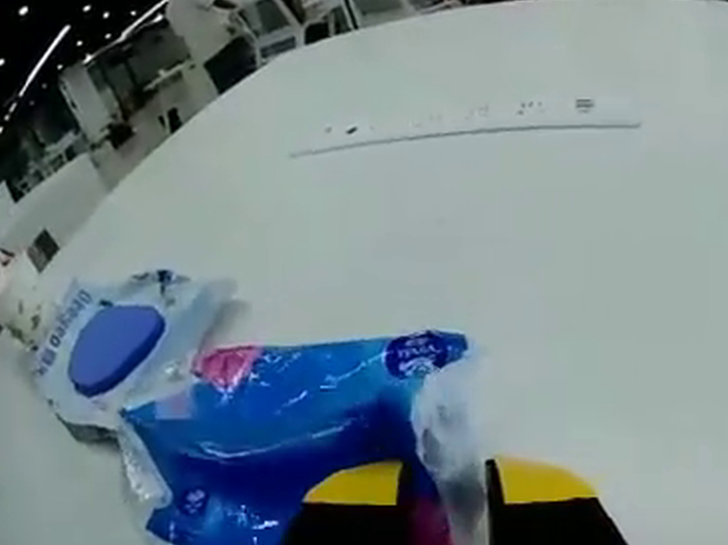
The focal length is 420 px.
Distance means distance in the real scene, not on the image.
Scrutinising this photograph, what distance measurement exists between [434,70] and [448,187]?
259 millimetres

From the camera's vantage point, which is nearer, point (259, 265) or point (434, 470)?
point (434, 470)

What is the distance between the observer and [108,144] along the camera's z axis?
4.828 m

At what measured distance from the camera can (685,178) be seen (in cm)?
17.7

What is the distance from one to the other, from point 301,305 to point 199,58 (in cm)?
364.7

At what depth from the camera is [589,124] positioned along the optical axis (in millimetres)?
246

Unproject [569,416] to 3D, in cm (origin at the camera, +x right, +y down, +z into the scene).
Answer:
(6.7, 4.8, 12.2)

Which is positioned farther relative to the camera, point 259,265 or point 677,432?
point 259,265

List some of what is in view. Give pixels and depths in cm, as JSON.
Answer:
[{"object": "blue round lid", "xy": [112, 347], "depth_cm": 24.3}, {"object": "long white strip", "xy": [470, 118], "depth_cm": 30.4}, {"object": "blue packet", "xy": [281, 426], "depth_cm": 12.2}]

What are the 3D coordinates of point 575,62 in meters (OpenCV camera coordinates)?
(0.198, -0.211, 0.339)

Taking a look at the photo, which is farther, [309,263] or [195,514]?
[309,263]

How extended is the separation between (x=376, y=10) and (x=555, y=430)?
2.421 m

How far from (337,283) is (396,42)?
551 mm

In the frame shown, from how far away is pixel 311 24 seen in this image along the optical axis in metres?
2.528

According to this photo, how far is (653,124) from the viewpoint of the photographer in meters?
0.223

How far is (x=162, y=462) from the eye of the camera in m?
0.142

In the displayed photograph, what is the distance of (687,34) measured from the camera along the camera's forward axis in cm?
33.9

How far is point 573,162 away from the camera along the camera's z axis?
8.70 inches
